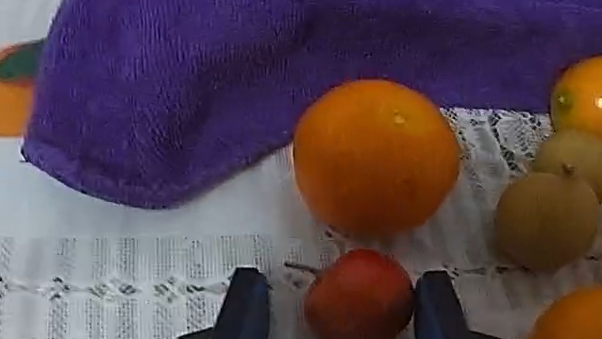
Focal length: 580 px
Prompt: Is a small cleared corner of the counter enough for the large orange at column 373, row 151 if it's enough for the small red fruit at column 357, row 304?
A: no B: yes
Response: A

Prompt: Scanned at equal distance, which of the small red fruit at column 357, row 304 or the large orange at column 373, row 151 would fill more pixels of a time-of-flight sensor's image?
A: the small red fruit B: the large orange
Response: B

